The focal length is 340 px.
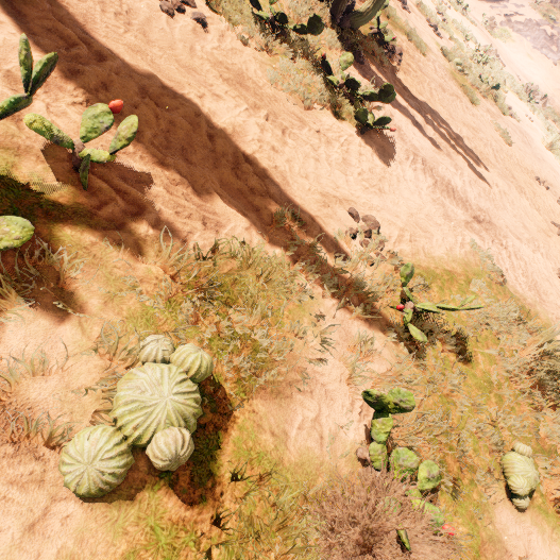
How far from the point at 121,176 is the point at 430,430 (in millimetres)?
2674

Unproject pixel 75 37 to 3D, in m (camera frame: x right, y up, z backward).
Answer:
(-1.45, 1.71, -2.51)

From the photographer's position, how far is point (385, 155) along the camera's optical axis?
182 inches

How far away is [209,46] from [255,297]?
9.63 feet

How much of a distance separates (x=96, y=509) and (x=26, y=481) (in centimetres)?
26

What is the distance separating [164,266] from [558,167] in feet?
46.7

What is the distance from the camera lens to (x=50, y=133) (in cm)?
176

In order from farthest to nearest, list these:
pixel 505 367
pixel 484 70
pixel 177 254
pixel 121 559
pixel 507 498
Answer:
1. pixel 484 70
2. pixel 505 367
3. pixel 507 498
4. pixel 177 254
5. pixel 121 559

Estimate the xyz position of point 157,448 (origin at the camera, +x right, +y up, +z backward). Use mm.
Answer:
(-448, -619, -1191)

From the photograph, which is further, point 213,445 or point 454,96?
point 454,96

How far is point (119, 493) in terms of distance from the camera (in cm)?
124

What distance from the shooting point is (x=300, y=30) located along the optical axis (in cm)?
443

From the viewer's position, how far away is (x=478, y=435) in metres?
2.73

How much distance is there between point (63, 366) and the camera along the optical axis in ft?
4.46

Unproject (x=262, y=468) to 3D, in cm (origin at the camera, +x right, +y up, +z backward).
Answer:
(-9, -95, -164)

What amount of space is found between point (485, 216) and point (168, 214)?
5.20 metres

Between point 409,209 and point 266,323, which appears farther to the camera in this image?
point 409,209

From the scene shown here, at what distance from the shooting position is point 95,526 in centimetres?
116

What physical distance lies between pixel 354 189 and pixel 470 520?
304cm

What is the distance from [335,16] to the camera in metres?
5.87

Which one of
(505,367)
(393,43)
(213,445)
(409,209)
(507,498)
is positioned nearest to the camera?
(213,445)

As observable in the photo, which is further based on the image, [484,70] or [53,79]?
[484,70]

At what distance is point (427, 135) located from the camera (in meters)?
6.02
